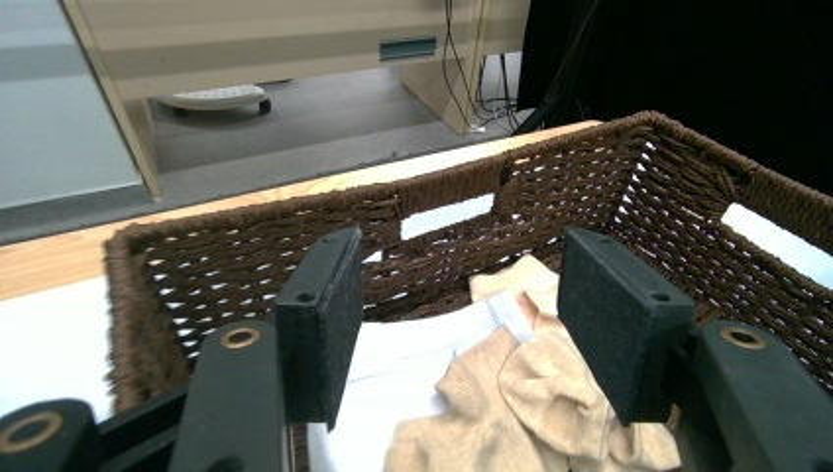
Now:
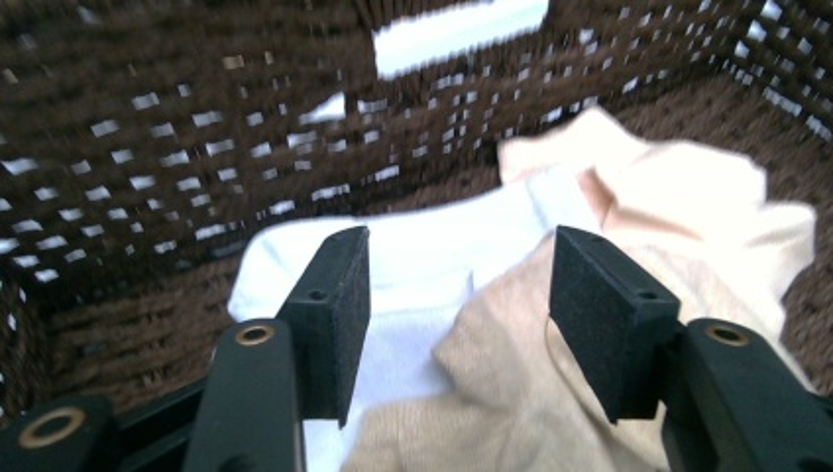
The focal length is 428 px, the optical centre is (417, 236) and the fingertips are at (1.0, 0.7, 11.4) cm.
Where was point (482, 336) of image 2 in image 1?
[461, 377]
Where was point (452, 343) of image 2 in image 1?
[446, 380]
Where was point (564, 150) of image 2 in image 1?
[510, 280]
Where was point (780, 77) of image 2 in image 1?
[641, 237]
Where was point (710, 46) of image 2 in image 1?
[598, 217]
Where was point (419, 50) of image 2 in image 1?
[424, 227]
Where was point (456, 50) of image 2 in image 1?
[443, 225]
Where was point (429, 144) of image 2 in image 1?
[426, 278]
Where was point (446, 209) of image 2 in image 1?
[437, 317]
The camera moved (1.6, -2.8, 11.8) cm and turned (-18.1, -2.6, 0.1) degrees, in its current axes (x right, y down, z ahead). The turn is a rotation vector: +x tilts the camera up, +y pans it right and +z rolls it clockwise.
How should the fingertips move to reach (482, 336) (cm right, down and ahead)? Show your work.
Match in image 1: (461, 377)
Lens distortion: small
With the camera's turn undone = (461, 377) rotated by (18.1, 2.6, -0.1) degrees = (478, 237)
Shift in y = 237 - 336 = -99 px
Pixels from centre = 237 - 236 = 1 px
Depth = (focal length · move down - pixels from centre · move ahead) / shift = (428 · (-2.8) - 1 · 11.8) / (-99) = (-1198.4 - 11.8) / (-99) = -1210.2 / (-99) = 12.2 cm
Right of the camera = (x - centre x) · depth / focal length = (482 - 417) · 12.2 / 428 = 1.9 cm
Down from the camera = (y - centre y) · depth / focal length = (336 - 236) · 12.2 / 428 = 2.9 cm
From the fingertips = (right, down, depth) - fingertips = (1.9, 2.9, 12.2) - (1.0, 0.7, 11.4) = (0.9, 2.2, 0.8) cm
Between the fingers? no
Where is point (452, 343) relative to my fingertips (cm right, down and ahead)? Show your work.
Match in image 1: (446, 380)
Lens distortion: small
With the camera's turn undone = (446, 380) rotated by (18.1, 2.6, -0.1) degrees = (464, 240)
Shift in y = 240 - 343 = -103 px
Pixels from centre = 240 - 236 = 4 px
Depth = (focal length · move down - pixels from centre · move ahead) / shift = (428 · (-2.8) - 4 · 11.8) / (-103) = (-1198.4 - 47.2) / (-103) = -1245.6 / (-103) = 12.1 cm
Right of the camera = (x - centre x) · depth / focal length = (452 - 417) · 12.1 / 428 = 1.0 cm
Down from the camera = (y - centre y) · depth / focal length = (343 - 236) · 12.1 / 428 = 3.0 cm
From the fingertips = (right, down, depth) - fingertips = (1.0, 3.0, 12.1) - (1.0, 0.7, 11.4) = (0.0, 2.3, 0.7) cm
Between the fingers? no
